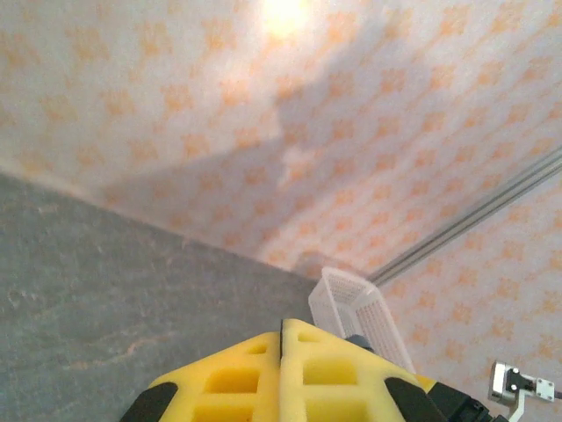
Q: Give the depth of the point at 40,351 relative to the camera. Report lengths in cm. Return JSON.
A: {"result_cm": 47.0}
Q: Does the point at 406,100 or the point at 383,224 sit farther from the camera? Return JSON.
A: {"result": "point at 383,224"}
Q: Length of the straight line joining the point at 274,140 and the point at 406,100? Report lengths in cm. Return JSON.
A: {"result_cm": 25.7}
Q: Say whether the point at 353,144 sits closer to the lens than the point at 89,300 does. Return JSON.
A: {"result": false}
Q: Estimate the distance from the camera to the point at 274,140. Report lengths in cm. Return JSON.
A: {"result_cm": 65.8}
